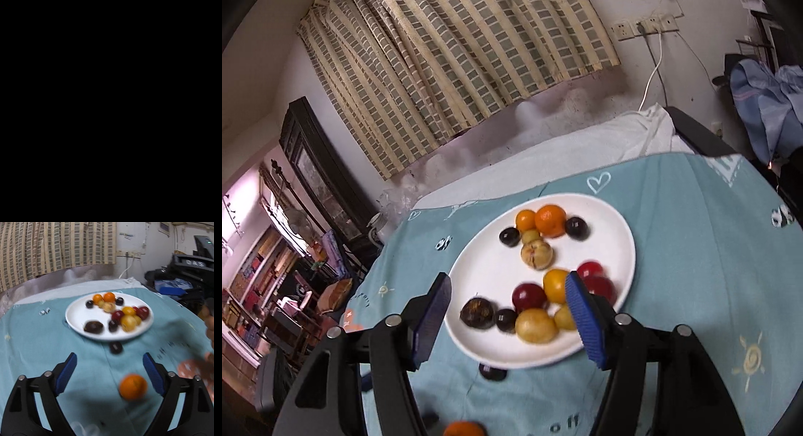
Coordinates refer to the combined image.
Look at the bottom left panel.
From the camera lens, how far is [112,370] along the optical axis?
17.8cm

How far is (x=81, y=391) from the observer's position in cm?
14.6

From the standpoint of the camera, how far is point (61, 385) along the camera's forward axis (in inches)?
2.66

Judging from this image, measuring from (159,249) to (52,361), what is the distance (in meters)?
1.679

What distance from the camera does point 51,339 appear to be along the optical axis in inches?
9.27

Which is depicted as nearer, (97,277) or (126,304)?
(126,304)

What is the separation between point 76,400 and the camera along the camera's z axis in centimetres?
13.2

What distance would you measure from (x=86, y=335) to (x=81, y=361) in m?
0.053

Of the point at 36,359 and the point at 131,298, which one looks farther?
the point at 131,298

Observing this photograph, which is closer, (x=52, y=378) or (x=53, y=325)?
(x=52, y=378)

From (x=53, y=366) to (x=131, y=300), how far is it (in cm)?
32.5

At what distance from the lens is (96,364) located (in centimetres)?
18.8

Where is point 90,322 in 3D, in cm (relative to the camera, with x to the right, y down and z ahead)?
(-3.9, -1.6, 23.7)

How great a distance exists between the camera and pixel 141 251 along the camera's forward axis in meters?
0.960

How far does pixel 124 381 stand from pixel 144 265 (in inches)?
55.45

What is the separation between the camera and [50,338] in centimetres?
23.8

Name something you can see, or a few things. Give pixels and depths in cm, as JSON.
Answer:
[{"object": "white plate", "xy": [76, 314], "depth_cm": 30.4}, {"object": "orange", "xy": [133, 384], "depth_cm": 12.7}, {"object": "dark plum", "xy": [115, 347], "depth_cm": 20.0}]

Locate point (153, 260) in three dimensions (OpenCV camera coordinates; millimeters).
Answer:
(647, -951, 1070)
